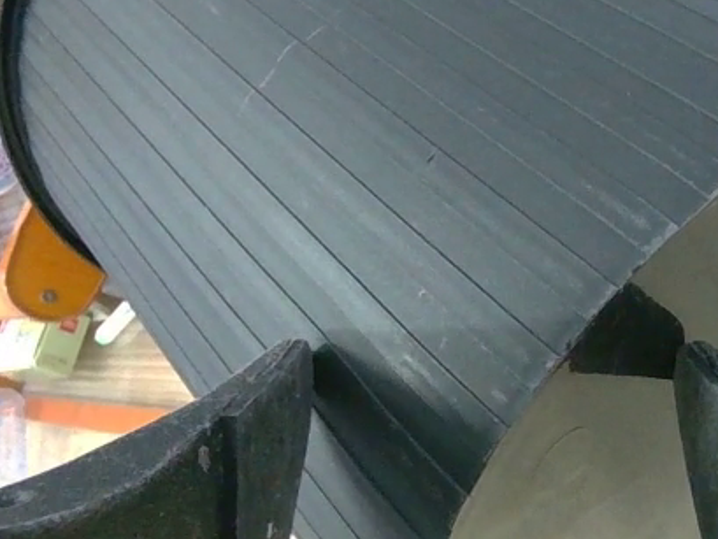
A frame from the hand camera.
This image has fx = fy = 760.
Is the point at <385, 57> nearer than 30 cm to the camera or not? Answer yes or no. yes
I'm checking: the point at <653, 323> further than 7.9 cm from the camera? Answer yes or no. yes
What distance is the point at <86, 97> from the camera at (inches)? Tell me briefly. The point at <86, 97> has a depth from the camera of 9.0 in.
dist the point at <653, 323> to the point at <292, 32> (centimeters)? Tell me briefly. Straight-line distance, the point at <653, 323> to the point at <292, 32>: 10.7 cm.
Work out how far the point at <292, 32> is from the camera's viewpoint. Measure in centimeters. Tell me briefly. The distance between the lens and the point at <292, 32> is 18.0 cm.
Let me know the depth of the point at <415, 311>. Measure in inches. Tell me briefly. The z-distance from the camera to the point at <415, 311> is 5.3 in.
